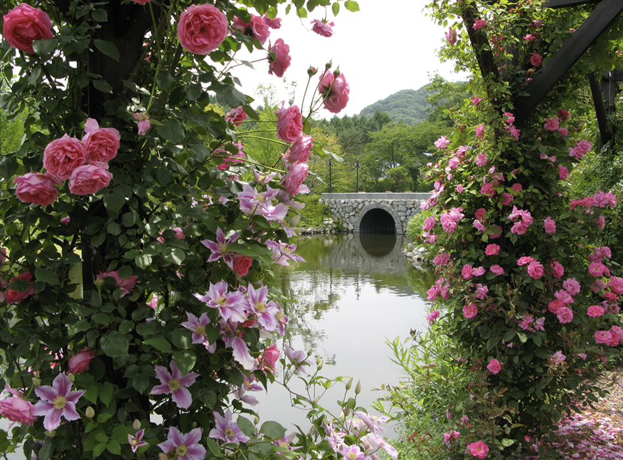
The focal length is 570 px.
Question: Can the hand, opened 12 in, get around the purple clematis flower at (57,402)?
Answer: Yes

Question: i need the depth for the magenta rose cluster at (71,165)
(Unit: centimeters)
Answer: Somewhere near 130.6 cm.

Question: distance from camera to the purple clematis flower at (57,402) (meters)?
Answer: Looks like 1.322 m.

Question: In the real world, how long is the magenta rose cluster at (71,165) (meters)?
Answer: around 0.271 m

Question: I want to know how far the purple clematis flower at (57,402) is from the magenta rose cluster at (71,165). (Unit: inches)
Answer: roughly 21.7 in

